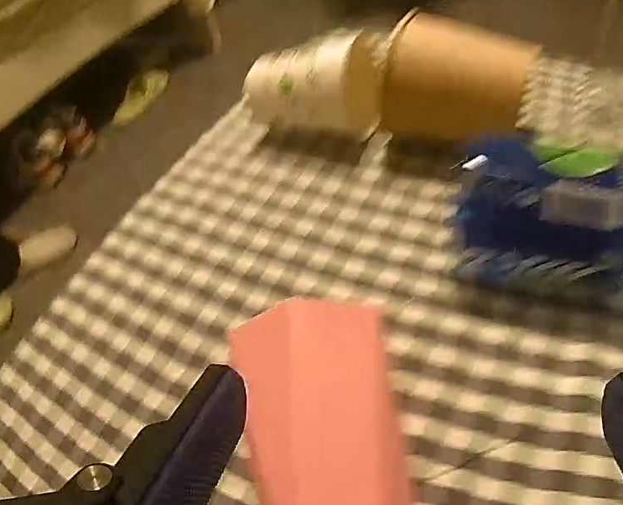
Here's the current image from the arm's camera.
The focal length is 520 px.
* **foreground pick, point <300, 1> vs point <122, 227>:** point <122, 227>
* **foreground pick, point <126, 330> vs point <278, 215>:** point <126, 330>
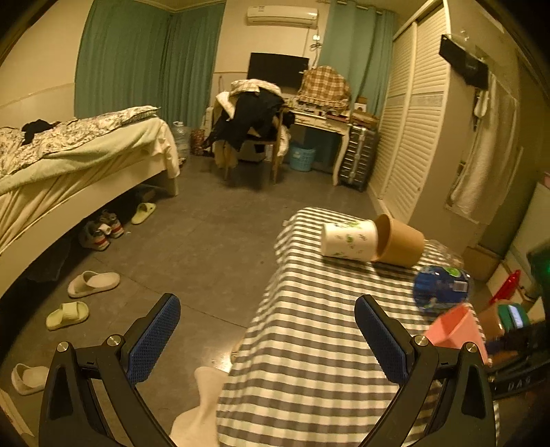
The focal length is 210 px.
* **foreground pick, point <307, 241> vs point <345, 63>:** point <307, 241>
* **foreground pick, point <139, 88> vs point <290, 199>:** point <290, 199>
